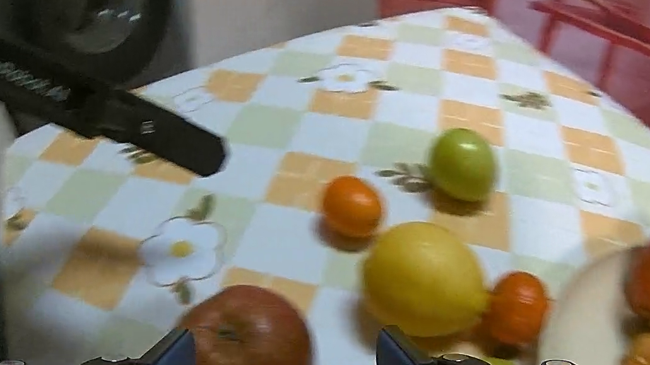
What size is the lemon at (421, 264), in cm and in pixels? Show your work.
Physical size ≈ 5.5 cm
Edges: (417, 222), (430, 336)
Size in pixels = √((430 − 417)² + (336 − 222)²) = 115 px
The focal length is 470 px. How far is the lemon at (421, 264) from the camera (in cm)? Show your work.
Depth = focal length × physical size / size in pixels = 470 × 5.5 / 115 = 22.5 cm
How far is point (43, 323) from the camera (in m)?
0.260
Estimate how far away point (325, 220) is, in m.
0.301
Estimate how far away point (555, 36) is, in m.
0.690
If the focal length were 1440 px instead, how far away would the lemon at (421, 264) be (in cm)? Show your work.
Depth = focal length × physical size / size in pixels = 1440 × 5.5 / 115 = 68.9 cm
